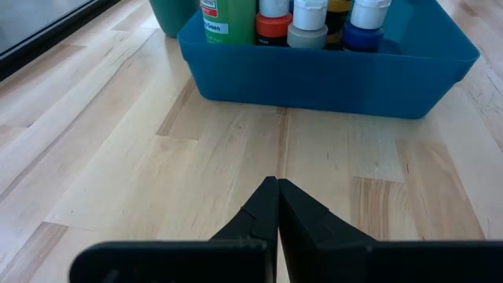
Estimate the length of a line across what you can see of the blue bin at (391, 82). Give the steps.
True span: about 23.6 cm
Edges: (185, 59), (476, 59)
Apparent span = 476 - 185 = 291 px
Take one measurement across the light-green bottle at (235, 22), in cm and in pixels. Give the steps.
True span: about 4.4 cm
Edges: (204, 22), (254, 22)
Apparent span = 254 - 204 = 50 px
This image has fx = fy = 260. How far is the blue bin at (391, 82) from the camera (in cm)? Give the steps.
Distance from the camera = focal length * true span / apparent span = 260 * 23.6 / 291 = 21.1 cm
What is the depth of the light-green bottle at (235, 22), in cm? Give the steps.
Distance from the camera = focal length * true span / apparent span = 260 * 4.4 / 50 = 22.9 cm
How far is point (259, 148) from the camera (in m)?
0.228
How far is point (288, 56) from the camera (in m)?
0.212
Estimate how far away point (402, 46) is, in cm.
33.7
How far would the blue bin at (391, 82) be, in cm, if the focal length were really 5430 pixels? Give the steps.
Distance from the camera = focal length * true span / apparent span = 5430 * 23.6 / 291 = 440.4 cm
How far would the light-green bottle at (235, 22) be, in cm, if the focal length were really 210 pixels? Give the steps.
Distance from the camera = focal length * true span / apparent span = 210 * 4.4 / 50 = 18.5 cm
